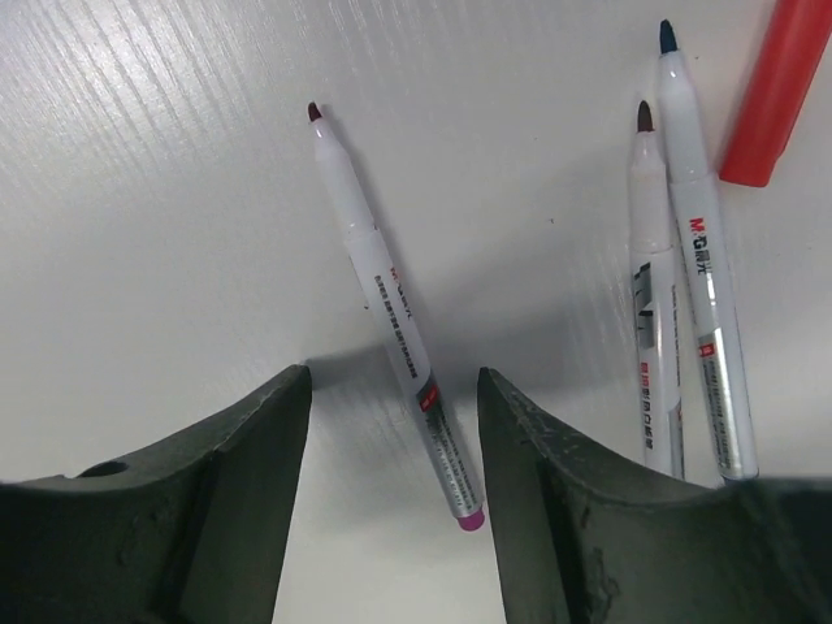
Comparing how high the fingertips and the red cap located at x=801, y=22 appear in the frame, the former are lower.
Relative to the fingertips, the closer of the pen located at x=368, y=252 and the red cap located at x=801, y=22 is the pen.
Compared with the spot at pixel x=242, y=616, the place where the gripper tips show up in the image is higher.
